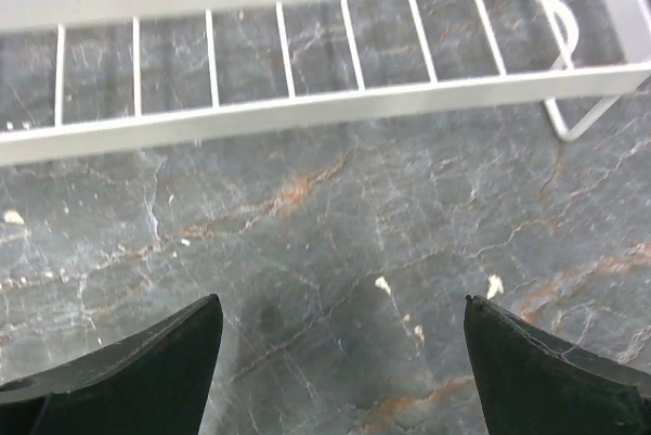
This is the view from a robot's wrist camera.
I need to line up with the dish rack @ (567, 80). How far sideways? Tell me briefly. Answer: 7.9 cm right, roughly.
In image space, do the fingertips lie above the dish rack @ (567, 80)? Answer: No.
